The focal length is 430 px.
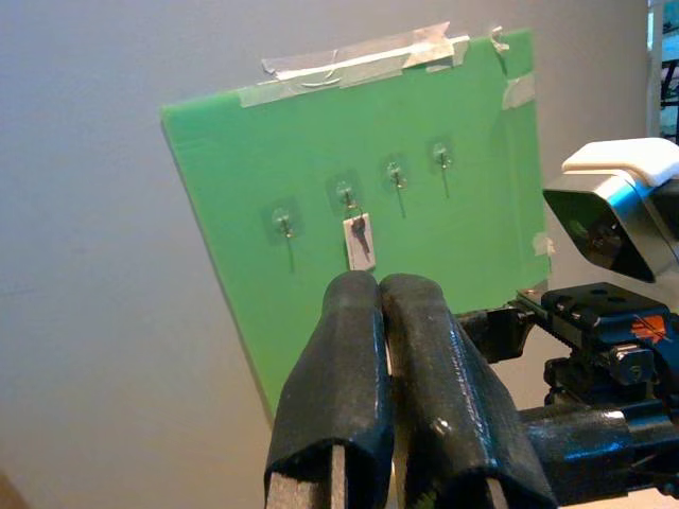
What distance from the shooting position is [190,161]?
0.481m

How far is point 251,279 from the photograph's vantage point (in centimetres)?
55.4

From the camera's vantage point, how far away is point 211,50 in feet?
1.538

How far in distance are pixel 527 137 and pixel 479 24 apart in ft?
0.678

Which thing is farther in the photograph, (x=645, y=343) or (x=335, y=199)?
(x=335, y=199)

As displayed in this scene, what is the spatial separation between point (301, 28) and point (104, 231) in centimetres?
32.4

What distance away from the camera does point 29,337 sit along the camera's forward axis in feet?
1.436

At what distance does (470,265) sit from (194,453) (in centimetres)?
51.1

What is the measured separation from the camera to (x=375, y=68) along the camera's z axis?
572mm

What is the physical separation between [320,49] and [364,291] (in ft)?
1.687

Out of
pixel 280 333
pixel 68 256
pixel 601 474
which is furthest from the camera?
pixel 280 333

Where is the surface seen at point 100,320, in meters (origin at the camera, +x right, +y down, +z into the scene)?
(-0.267, 0.069, 0.470)

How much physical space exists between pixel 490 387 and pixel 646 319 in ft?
0.389

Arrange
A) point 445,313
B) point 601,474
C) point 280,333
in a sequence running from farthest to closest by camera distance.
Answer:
point 280,333 > point 601,474 > point 445,313

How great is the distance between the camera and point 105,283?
1.525 ft

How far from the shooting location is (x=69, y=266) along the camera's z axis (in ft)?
1.451

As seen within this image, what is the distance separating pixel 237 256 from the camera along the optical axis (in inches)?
21.11

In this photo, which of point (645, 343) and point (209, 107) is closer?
point (645, 343)

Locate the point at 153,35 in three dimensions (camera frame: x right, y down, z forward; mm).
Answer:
(-195, -226, 437)

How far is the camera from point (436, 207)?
2.212 ft

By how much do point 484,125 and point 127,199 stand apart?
528 millimetres

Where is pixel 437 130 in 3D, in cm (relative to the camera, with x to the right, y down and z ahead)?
(13.7, -18.7, 64.1)
